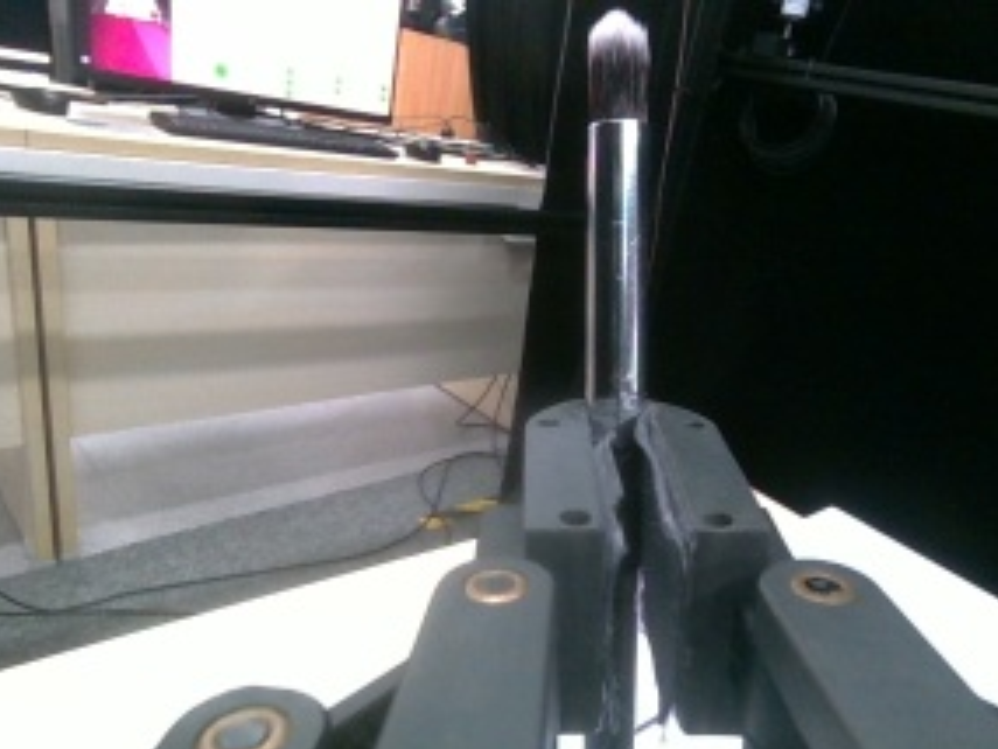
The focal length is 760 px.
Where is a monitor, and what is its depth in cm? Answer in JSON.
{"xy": [288, 54], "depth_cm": 152.5}
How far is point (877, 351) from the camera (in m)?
1.240
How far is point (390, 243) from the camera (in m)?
1.572
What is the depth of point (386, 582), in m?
0.433
